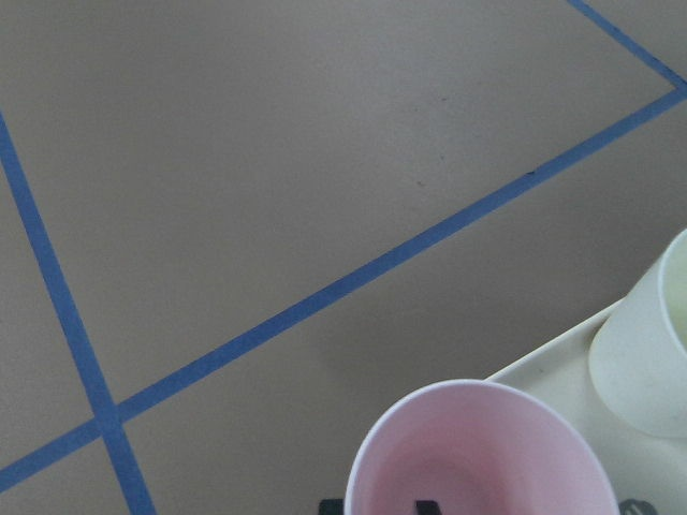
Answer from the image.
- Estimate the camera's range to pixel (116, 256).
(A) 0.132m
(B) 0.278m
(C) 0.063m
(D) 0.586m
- B
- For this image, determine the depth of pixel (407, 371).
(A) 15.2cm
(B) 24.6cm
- B
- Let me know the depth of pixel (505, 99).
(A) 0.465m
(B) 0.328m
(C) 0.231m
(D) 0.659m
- B
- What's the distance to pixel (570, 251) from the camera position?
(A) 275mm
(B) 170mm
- A
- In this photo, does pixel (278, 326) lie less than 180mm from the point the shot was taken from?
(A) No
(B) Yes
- A
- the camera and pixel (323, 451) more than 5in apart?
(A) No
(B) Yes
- B
